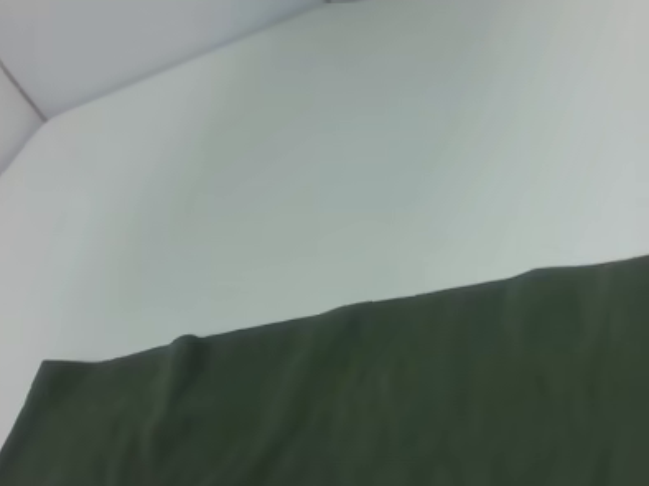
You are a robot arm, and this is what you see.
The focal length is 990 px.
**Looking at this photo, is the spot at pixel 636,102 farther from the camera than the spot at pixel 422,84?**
No.

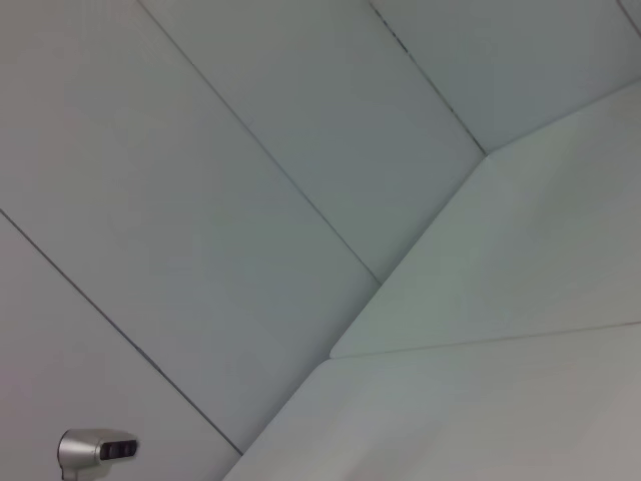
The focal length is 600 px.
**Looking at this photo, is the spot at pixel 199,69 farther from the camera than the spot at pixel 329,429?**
Yes.

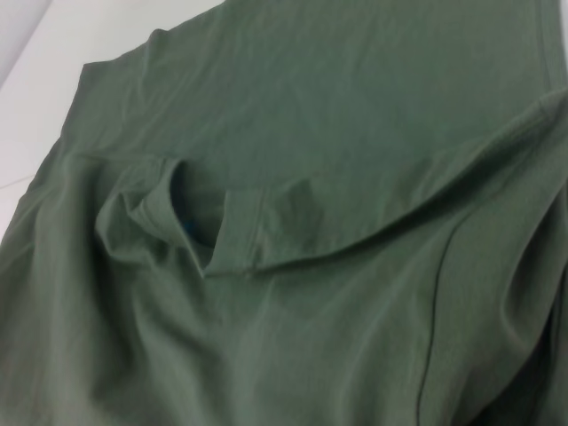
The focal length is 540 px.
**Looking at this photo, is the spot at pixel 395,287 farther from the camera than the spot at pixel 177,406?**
No.

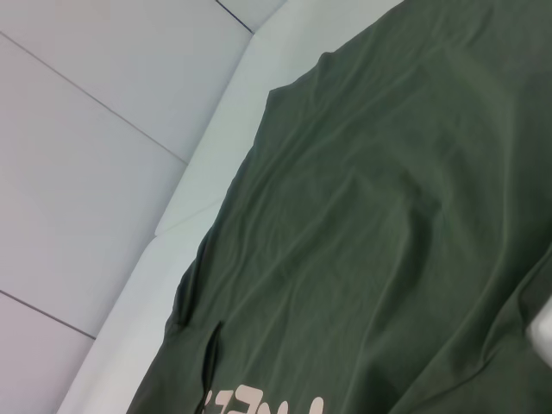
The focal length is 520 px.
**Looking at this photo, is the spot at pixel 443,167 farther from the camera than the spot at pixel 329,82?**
No.

